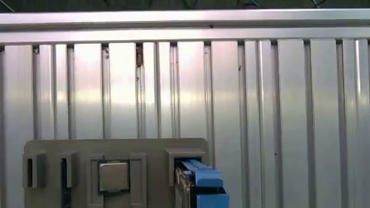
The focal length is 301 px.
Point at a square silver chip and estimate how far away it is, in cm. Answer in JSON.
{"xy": [113, 177], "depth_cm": 32.9}
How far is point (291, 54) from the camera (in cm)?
35.6
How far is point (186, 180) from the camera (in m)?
0.214
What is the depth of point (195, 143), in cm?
34.2
